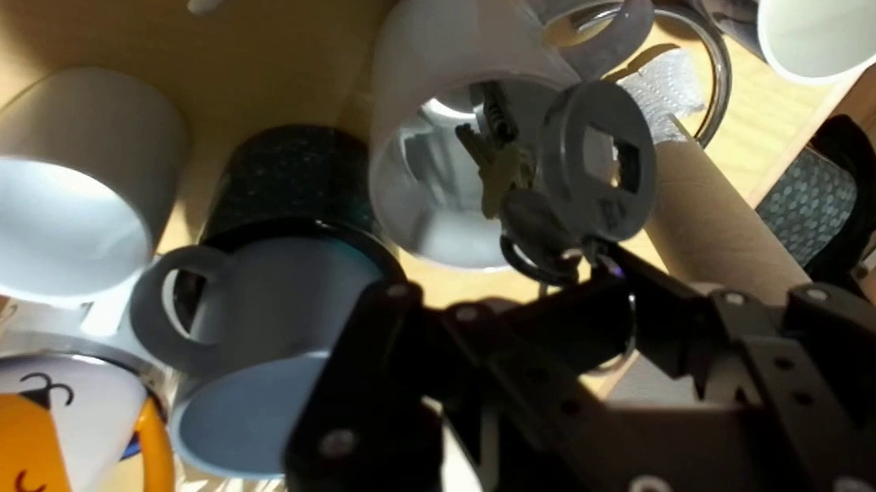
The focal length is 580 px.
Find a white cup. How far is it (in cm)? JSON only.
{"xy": [91, 133], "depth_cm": 23.4}
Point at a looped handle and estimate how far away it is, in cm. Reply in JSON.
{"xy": [594, 57], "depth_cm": 20.7}
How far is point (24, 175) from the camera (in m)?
0.237
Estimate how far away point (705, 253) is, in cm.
22.9
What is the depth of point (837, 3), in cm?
27.3
